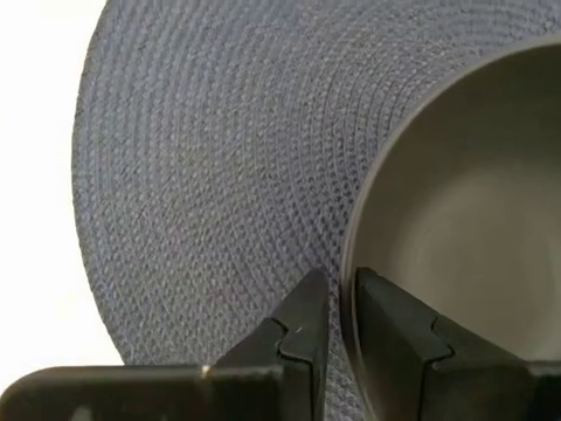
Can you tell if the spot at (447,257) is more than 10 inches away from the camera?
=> no
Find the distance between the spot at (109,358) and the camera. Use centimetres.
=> roughly 16.5 centimetres
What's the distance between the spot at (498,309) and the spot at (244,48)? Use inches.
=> roughly 6.1 inches
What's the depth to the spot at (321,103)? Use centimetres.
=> roughly 17.1 centimetres
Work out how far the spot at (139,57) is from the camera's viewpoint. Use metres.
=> roughly 0.173 metres
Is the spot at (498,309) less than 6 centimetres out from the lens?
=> no
